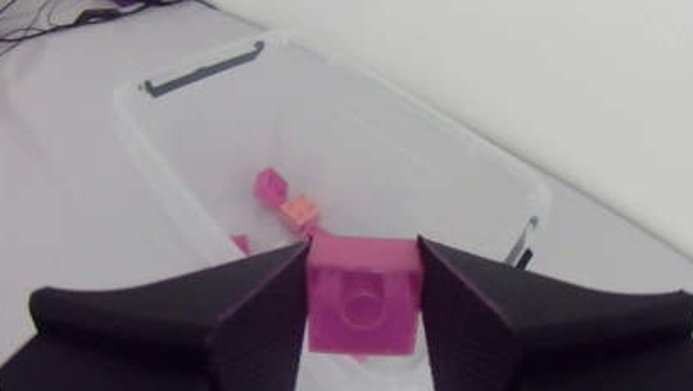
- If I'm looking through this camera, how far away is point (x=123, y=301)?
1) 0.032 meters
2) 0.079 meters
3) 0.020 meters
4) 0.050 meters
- 4) 0.050 meters
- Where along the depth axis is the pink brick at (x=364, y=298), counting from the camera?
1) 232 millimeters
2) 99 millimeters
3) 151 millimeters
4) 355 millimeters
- 2) 99 millimeters
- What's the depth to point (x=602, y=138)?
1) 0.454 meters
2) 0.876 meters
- 1) 0.454 meters
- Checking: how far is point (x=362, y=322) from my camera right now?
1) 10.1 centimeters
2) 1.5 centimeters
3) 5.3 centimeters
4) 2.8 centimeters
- 1) 10.1 centimeters
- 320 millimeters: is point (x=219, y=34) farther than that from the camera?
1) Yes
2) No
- 1) Yes
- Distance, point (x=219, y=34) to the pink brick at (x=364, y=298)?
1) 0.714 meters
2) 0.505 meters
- 1) 0.714 meters
